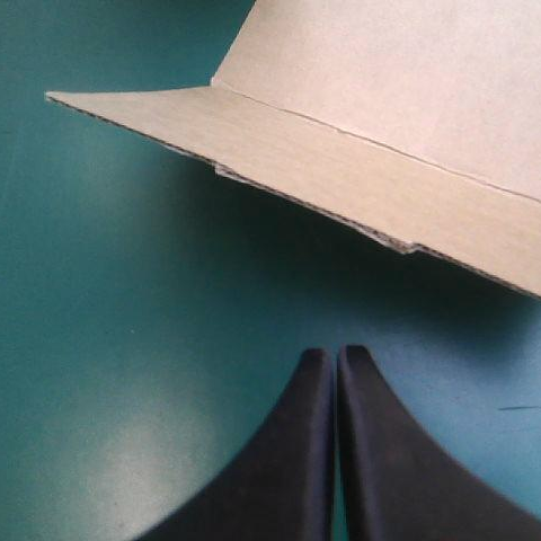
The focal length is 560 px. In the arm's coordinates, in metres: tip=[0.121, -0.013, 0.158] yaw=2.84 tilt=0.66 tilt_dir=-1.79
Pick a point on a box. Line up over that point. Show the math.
Box: pixel (444, 102)
Going straight down, the gripper lands at: (349, 399)
Offset right in the image ≈ 0.047 m
Offset up in the image ≈ 0.122 m
Image right, in the arm's axes = (cos(yaw), sin(yaw)) = (cos(2.84), sin(2.84)) = (-0.955, 0.297)
Image up, in the arm's axes = (-sin(yaw), cos(yaw)) = (-0.297, -0.955)
Move = offset right × image right + offset up × image up = 0.047 × (-0.955, 0.297) + 0.122 × (-0.297, -0.955) = (-0.081, -0.103) m
Target = tip + move = (0.121, -0.013) + (-0.081, -0.103) = (0.040, -0.116) m
Distance to move = √((-0.081)² + (-0.103)²) = 0.131 m
Lined up before the move (within 0.02 m)? 0.131 ≥ 0.02, so no
